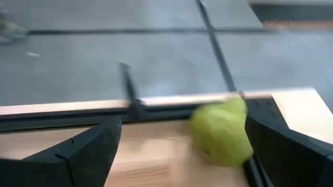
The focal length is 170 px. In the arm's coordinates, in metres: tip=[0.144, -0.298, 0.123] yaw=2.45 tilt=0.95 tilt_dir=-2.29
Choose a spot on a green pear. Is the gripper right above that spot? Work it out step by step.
Green pear: pixel (222, 131)
Going straight down, the gripper lands at: (173, 165)
Gap right in the image ≈ 0.053 m
Gap up in the image ≈ 0.026 m
Image right, in the arm's axes = (cos(yaw), sin(yaw)) = (cos(2.45), sin(2.45)) = (-0.770, 0.638)
Image up, in the arm's axes = (-sin(yaw), cos(yaw)) = (-0.638, -0.770)
Move = gap right × image right + gap up × image up = 0.053 × (-0.770, 0.638) + 0.026 × (-0.638, -0.770) = (-0.057, 0.014) m
Target = tip + move = (0.144, -0.298) + (-0.057, 0.014) = (0.087, -0.284) m
Distance to move = √((-0.057)² + 0.014²) = 0.059 m
Lined up (within 0.02 m)? 0.059 ≥ 0.02, so no
